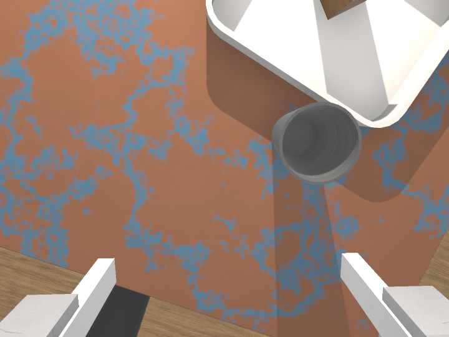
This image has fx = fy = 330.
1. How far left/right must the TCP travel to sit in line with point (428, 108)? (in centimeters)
right: 26.6
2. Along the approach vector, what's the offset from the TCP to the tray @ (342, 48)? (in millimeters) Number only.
287
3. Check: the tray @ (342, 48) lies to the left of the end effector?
no
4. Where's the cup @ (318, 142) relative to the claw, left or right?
right
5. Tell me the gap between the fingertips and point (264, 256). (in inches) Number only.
12.6
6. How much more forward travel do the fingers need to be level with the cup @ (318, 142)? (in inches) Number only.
10.4
